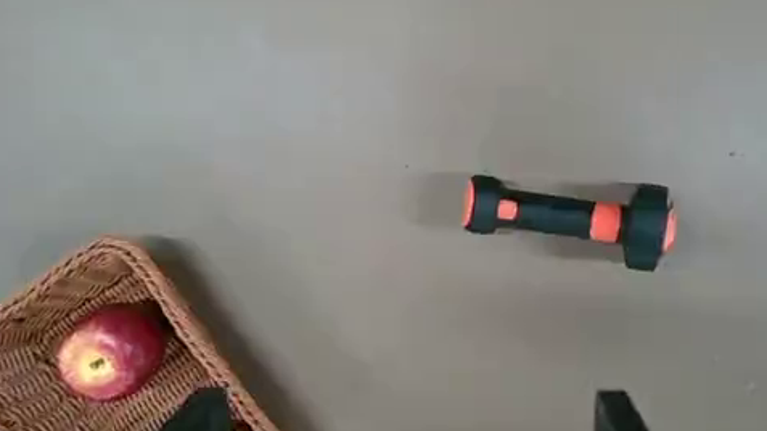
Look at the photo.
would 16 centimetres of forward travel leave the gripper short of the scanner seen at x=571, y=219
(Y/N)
Y
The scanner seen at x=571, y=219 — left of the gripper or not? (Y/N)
N
